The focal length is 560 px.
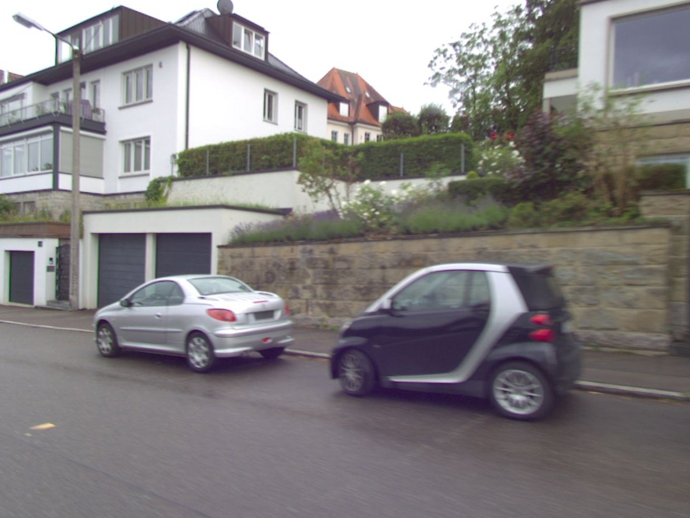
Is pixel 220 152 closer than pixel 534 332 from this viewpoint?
No

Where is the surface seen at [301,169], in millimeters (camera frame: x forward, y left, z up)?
(14599, 1156, 2269)

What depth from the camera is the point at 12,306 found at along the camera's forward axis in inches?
814

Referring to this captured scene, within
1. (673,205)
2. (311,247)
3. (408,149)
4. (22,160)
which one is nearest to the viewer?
(673,205)

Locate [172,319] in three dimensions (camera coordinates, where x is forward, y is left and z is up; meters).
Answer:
(8.11, 2.55, -0.86)

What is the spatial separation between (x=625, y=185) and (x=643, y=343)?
2528 millimetres

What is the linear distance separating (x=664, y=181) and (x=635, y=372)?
4.18 m

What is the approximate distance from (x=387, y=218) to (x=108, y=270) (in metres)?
9.73

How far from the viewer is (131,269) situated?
16626mm

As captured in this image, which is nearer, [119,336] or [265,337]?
[265,337]

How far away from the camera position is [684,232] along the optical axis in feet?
28.1

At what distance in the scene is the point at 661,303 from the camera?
8.45 meters

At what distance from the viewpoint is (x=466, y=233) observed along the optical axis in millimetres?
10436

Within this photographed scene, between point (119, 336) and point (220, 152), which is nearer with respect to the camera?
point (119, 336)

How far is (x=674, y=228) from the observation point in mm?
8620

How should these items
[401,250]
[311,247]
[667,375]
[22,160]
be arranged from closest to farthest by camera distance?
1. [667,375]
2. [401,250]
3. [311,247]
4. [22,160]

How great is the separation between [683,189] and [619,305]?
74.1 inches

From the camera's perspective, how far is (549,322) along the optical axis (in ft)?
17.7

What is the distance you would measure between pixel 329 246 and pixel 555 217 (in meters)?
4.53

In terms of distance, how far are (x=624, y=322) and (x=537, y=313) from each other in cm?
414

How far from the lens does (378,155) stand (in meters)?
18.7

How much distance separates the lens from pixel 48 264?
62.6 feet

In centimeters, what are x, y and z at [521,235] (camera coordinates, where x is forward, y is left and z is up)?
(970, -299, 39)
